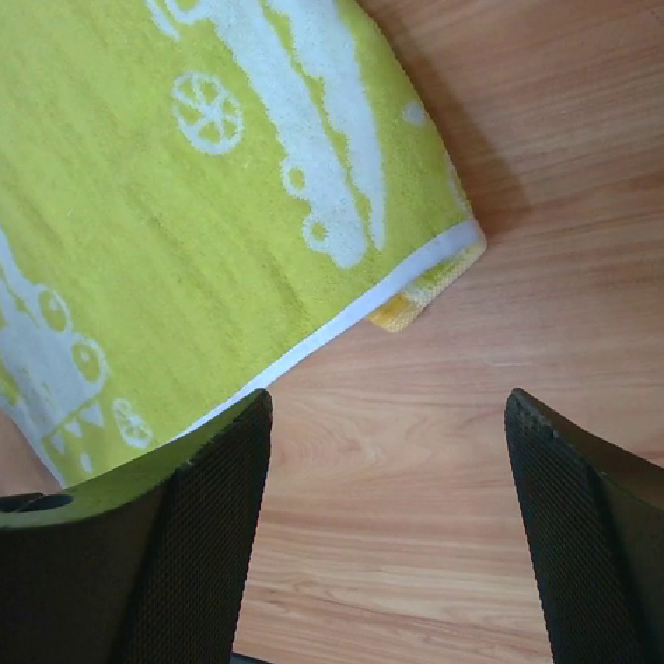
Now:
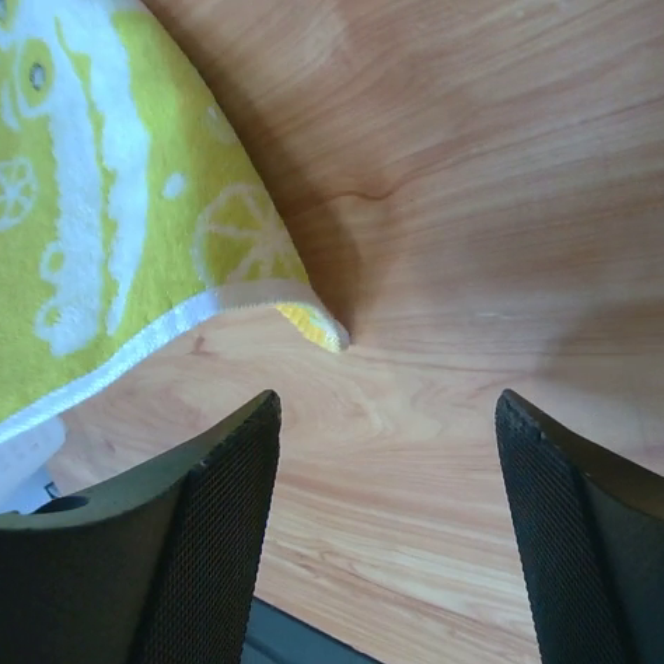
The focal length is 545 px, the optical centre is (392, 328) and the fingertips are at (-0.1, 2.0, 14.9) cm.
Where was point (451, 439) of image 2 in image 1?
[440, 463]
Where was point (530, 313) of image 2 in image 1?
[514, 360]
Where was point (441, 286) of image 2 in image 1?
[446, 340]
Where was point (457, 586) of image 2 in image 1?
[435, 594]
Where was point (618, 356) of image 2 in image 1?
[579, 390]
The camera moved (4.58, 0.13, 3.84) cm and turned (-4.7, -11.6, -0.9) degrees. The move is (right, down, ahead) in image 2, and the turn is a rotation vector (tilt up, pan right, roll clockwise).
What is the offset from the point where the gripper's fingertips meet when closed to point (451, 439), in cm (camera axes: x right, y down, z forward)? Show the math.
Same point in image 1: (440, 463)
Lens distortion: small
Without the rotation = (440, 463) rotated by (4.7, 11.6, 0.9) degrees = (551, 422)
Disparity in x = 551 − 451 = 100 px
Pixels from centre = 551 − 392 = 159 px
Depth = (focal length × move right − pixels from centre × move ahead) ÷ disparity = (545 × 4.58 − 159 × 3.84) ÷ 100 = (2496.1 − 610.56) ÷ 100 = 1885.54 ÷ 100 = 18.9 cm
Right of the camera = (x − centre x) × depth ÷ focal length = (451 − 392) × 18.9 ÷ 545 = 2.0 cm
Down from the camera = (y − centre y) × depth ÷ focal length = (439 − 328) × 18.9 ÷ 545 = 3.8 cm
Offset = (right, down, depth) − fingertips = (2.0, 3.8, 18.9) − (-0.1, 2.0, 14.9) = (2.1, 1.8, 4.0) cm
Between the fingers? no
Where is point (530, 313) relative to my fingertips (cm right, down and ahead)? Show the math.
Same point in image 1: (514, 360)
Lens distortion: small
Without the rotation = (514, 360) rotated by (4.7, 11.6, 0.9) degrees = (637, 319)
Disparity in x = 637 − 530 = 107 px
Pixels from centre = 637 − 392 = 245 px
Depth = (focal length × move right − pixels from centre × move ahead) ÷ disparity = (545 × 4.58 − 245 × 3.84) ÷ 107 = (2496.1 − 940.8) ÷ 107 = 1555.3 ÷ 107 = 14.5 cm
Right of the camera = (x − centre x) × depth ÷ focal length = (530 − 392) × 14.5 ÷ 545 = 3.7 cm
Down from the camera = (y − centre y) × depth ÷ focal length = (313 − 328) × 14.5 ÷ 545 = -0.4 cm
Offset = (right, down, depth) − fingertips = (3.7, -0.4, 14.5) − (-0.1, 2.0, 14.9) = (3.8, -2.4, -0.4) cm
Between the fingers? no
